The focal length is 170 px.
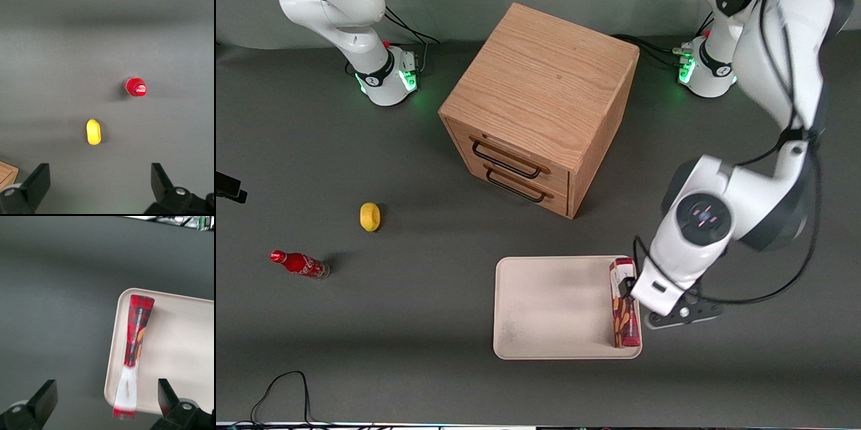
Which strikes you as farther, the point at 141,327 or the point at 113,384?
the point at 113,384

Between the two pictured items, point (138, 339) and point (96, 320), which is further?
point (96, 320)

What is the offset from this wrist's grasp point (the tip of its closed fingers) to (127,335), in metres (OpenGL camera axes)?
(0.036, 0.033, -0.124)

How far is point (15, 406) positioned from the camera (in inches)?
4.24

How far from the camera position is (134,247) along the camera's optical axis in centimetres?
38.2

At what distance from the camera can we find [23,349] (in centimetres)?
40.8

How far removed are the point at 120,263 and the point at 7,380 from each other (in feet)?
1.22

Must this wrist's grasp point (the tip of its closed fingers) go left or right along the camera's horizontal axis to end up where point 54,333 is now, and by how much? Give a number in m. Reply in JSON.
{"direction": "left", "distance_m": 0.119}

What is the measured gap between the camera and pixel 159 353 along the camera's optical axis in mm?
378

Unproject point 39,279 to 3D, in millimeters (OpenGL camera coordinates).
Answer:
(-153, 99, -402)

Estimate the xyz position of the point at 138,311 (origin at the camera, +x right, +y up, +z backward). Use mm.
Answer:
(52, 19, -280)

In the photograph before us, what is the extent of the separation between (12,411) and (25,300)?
343mm

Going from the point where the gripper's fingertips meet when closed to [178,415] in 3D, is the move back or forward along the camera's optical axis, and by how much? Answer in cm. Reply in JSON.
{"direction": "back", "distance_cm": 7.2}

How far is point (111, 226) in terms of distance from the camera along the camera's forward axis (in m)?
0.39

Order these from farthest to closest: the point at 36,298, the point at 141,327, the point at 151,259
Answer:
the point at 36,298 → the point at 151,259 → the point at 141,327

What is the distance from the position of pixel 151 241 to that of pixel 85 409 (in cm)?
40.8

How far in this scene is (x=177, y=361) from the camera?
375 millimetres

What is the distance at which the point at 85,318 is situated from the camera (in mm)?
394

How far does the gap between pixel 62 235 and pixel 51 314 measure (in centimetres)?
17.9

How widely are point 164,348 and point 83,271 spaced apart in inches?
9.83

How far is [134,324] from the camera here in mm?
279

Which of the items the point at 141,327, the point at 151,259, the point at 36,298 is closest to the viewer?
the point at 141,327

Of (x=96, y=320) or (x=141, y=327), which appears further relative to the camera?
(x=96, y=320)

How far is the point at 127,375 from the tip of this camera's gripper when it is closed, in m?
0.13

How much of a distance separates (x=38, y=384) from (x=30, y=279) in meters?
0.24

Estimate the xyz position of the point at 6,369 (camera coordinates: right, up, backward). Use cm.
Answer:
(-23.1, -10.8, -41.2)

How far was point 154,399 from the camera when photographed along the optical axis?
38.1 centimetres
